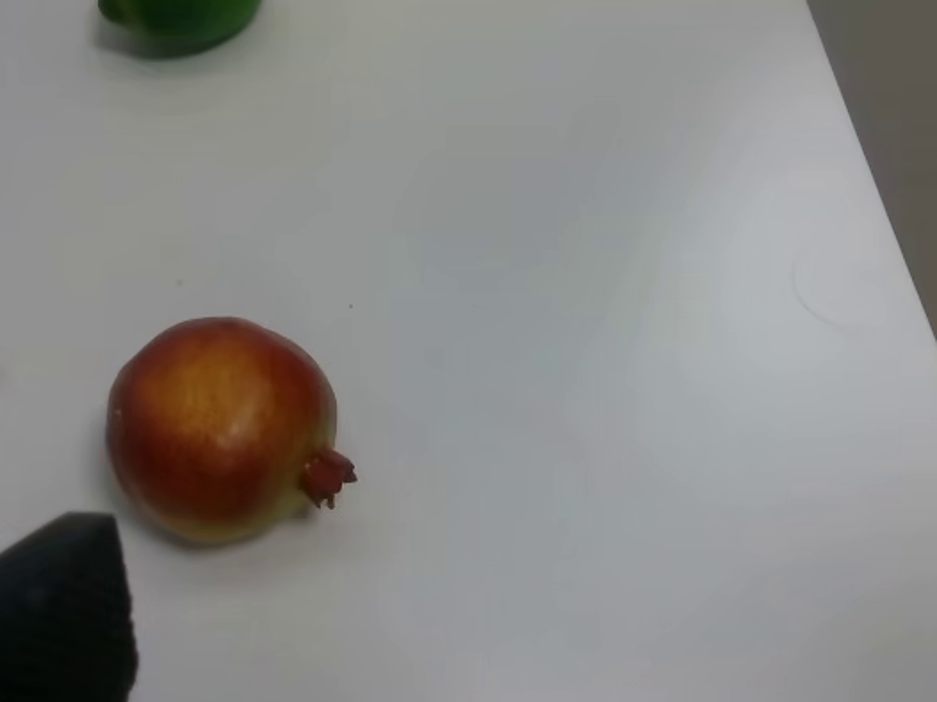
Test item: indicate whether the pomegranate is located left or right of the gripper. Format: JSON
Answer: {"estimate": "left"}
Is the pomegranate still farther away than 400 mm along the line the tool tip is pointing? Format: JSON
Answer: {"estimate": false}
